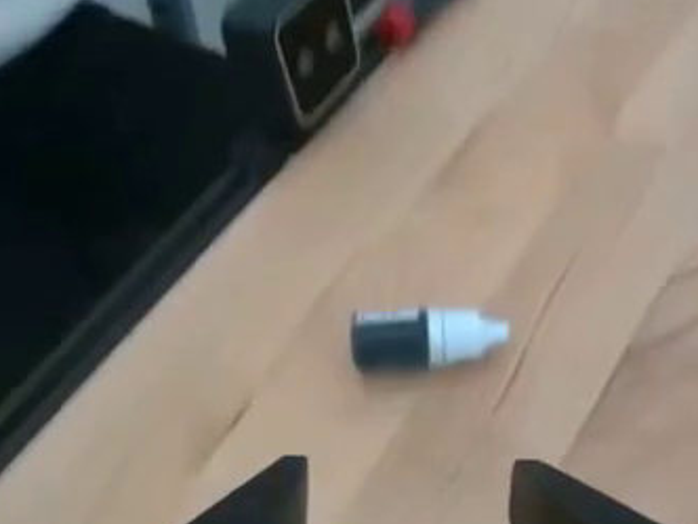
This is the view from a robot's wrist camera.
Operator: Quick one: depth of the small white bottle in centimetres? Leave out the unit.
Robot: 20.9
